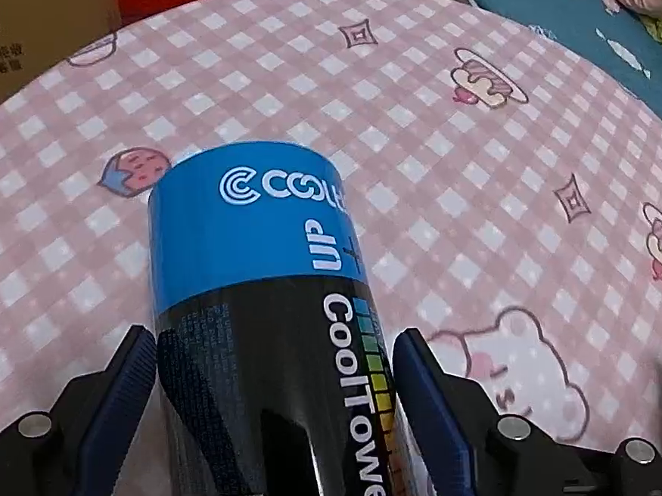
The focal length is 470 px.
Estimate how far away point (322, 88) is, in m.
0.24
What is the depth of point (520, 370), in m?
0.17
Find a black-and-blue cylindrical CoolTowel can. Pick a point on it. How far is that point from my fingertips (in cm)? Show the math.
Where the fingertips would meet: pixel (272, 338), depth ≈ 13.1 cm
Black-and-blue cylindrical CoolTowel can: pixel (274, 358), depth ≈ 9.6 cm
Forward = object depth − fingertip depth = 9.6 − 13.1 = -3.5 cm
Right of the fingertips ≈ 0.0 cm
Down from the fingertips ≈ -0.5 cm
Total distance = √(forward² + right² + down²) = √((-3.5)² + 0.0² + (-0.5)²) = 3.5 cm
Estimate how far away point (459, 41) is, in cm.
26.9
